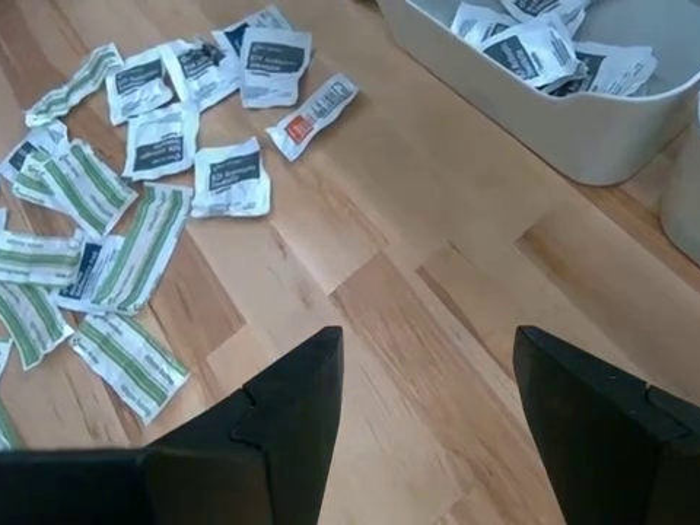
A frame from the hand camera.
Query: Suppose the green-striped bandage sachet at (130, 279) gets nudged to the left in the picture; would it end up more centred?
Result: no
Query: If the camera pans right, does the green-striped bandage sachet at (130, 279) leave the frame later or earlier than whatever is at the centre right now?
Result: earlier
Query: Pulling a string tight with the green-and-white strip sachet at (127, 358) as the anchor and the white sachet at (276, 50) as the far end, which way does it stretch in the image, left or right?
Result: right
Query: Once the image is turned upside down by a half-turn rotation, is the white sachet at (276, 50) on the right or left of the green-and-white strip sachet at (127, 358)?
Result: left
